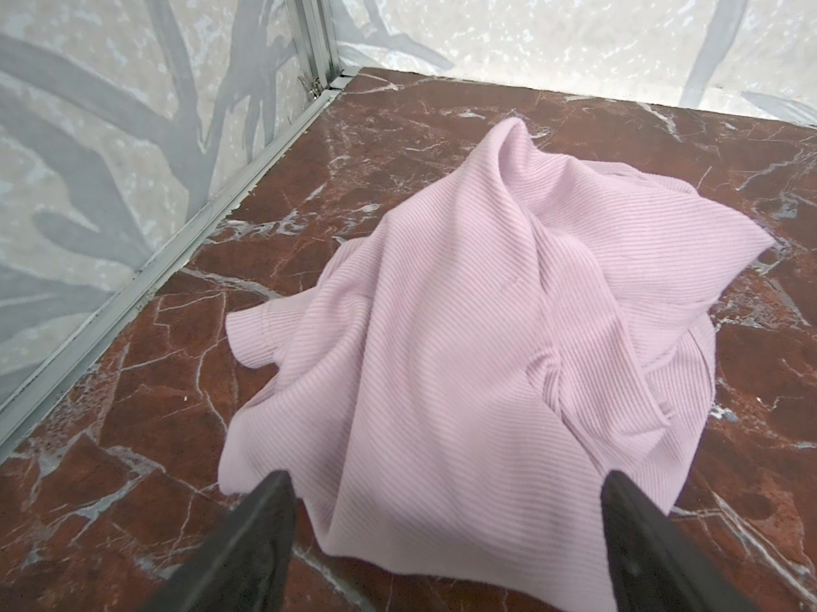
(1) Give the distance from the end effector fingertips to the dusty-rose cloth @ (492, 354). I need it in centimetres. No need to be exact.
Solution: Approximately 5 cm.
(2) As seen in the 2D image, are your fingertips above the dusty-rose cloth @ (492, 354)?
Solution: No.
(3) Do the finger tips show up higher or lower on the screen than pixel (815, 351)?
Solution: Lower.
